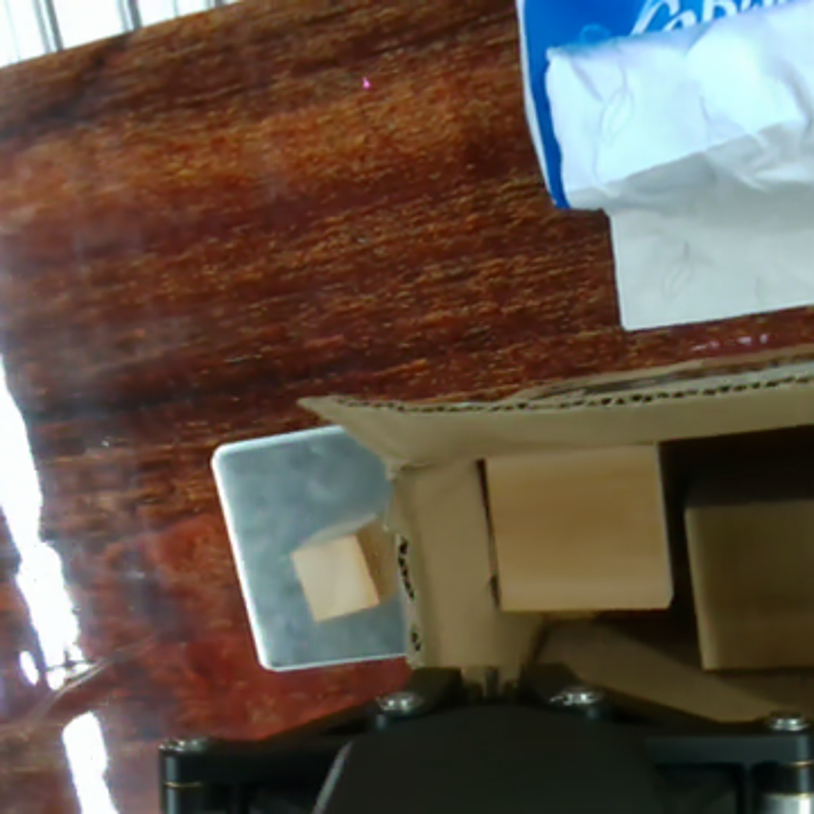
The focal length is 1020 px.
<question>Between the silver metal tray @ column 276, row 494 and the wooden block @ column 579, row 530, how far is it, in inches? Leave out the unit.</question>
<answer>6.0</answer>
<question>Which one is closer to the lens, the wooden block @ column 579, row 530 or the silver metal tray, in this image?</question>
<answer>wooden block</answer>
